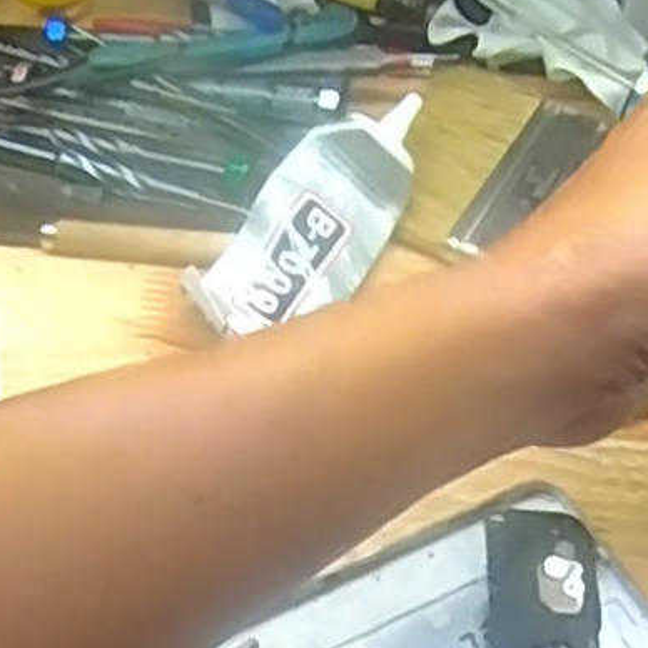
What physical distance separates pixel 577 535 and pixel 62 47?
263 millimetres

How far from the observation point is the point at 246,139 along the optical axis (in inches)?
16.26

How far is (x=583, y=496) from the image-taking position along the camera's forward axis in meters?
0.34

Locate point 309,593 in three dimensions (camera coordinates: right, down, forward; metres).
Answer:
(-0.004, 0.076, 0.317)

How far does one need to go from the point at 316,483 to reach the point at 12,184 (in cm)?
22.1

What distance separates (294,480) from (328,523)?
17 mm

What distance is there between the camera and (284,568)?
0.750 feet

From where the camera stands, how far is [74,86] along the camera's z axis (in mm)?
402

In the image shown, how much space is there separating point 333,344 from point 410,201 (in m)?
0.18

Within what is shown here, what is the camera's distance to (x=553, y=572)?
0.32m

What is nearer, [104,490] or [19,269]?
[104,490]

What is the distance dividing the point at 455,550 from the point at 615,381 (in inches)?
3.98

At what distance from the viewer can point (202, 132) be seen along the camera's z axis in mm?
416

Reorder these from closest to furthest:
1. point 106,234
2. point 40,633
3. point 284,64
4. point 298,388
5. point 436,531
1. point 40,633
2. point 298,388
3. point 436,531
4. point 106,234
5. point 284,64

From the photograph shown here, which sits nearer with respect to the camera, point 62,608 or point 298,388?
point 62,608

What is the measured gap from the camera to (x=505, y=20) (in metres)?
0.46

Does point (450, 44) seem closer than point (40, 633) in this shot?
No

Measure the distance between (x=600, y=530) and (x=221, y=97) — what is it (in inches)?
8.07

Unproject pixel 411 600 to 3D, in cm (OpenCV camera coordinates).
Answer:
(2.4, 7.8, 31.7)

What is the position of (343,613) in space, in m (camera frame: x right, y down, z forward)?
(0.005, 0.081, 0.314)

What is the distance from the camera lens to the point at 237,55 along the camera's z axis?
0.42 m

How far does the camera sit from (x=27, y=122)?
42.0 cm

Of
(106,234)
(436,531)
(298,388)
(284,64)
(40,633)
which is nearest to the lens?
(40,633)
